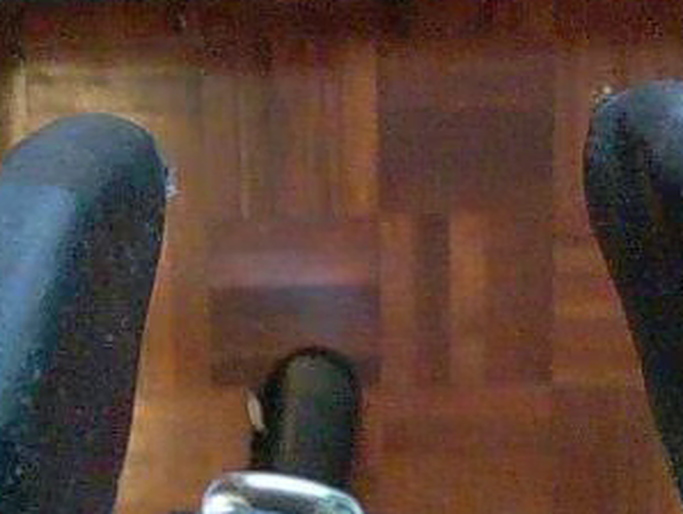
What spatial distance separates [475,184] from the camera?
2.206ft

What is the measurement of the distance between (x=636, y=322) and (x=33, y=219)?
0.191 ft

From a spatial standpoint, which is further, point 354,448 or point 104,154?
point 354,448

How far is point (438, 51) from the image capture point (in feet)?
2.183

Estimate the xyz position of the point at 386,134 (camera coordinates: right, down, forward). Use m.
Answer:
(0.032, -0.090, 0.672)

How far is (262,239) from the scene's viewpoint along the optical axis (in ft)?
2.240

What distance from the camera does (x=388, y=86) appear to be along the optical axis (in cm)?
66.9

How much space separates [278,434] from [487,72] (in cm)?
29.8

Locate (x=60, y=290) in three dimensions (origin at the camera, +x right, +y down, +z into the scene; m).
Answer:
(-0.020, 0.002, 0.066)

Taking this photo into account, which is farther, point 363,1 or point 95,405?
point 363,1

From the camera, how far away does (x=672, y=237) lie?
0.081 m

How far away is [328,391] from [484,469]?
0.450 ft

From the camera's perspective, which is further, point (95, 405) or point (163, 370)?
point (163, 370)

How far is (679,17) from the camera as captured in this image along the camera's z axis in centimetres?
65.7

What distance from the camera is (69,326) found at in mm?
67

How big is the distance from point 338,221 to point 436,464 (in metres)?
0.197

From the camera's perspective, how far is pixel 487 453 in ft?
2.252

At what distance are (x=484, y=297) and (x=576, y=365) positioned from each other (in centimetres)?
8.5

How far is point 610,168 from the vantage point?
0.094 m

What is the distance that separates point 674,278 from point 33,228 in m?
0.054

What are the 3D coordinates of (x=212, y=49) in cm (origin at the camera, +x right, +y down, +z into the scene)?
(-9.5, -15.1, 66.8)
